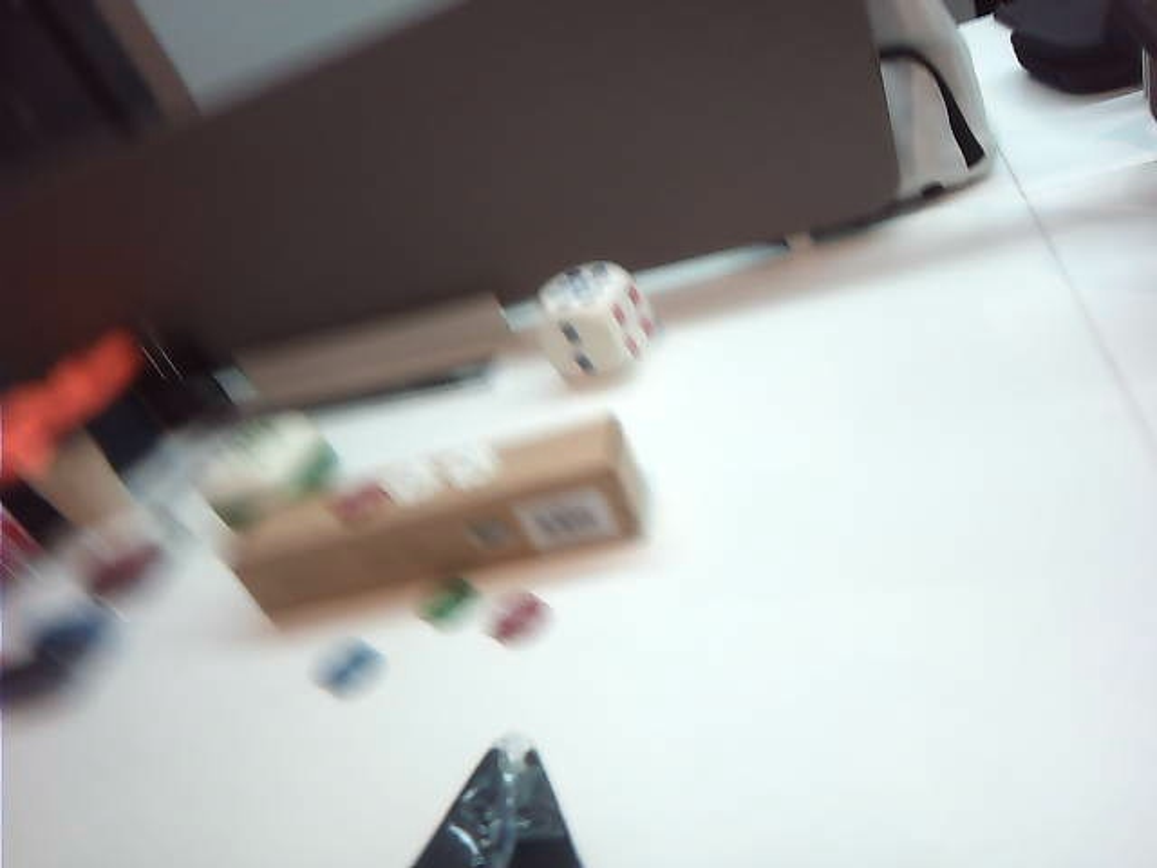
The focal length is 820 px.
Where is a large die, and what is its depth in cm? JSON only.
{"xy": [597, 330], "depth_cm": 71.7}
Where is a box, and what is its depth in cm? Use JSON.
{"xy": [456, 514], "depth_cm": 54.4}
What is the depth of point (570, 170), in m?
0.817
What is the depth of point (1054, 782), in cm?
32.9
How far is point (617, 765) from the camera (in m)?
0.406
